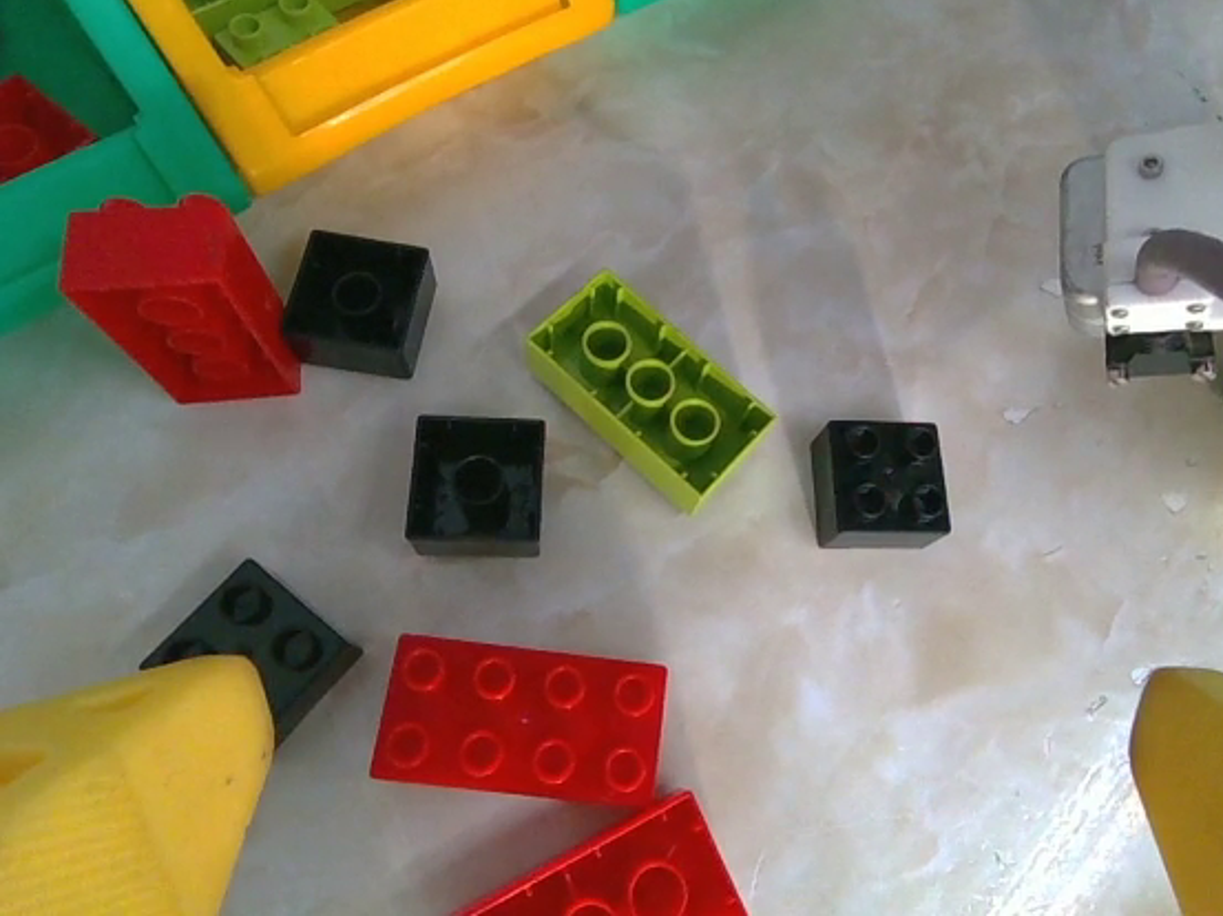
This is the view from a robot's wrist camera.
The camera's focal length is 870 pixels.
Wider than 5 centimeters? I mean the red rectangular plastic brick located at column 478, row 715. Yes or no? No.
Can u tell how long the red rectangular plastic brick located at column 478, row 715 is 6.2 centimeters.
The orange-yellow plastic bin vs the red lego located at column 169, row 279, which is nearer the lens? The red lego.
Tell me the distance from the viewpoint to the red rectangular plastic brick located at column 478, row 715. 19.6 centimeters.
